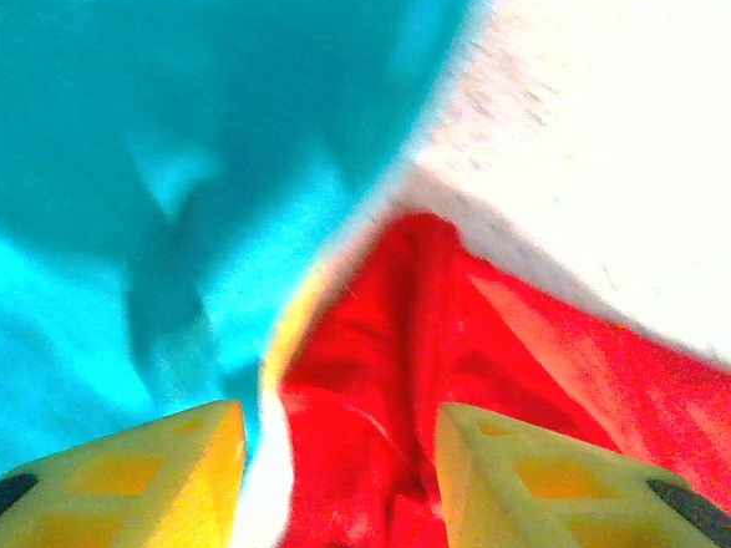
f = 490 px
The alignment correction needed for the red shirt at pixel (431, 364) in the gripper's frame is 3.0 centimeters right and 3.2 centimeters down.
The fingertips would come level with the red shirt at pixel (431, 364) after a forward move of 5.8 centimeters.
